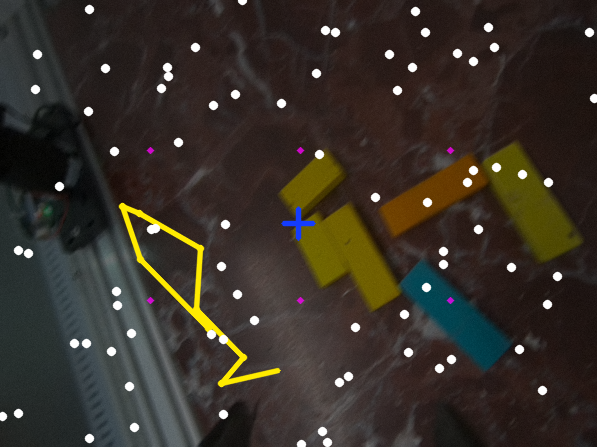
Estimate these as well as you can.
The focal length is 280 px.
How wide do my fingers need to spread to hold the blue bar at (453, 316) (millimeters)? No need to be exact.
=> Probably around 29 millimeters.
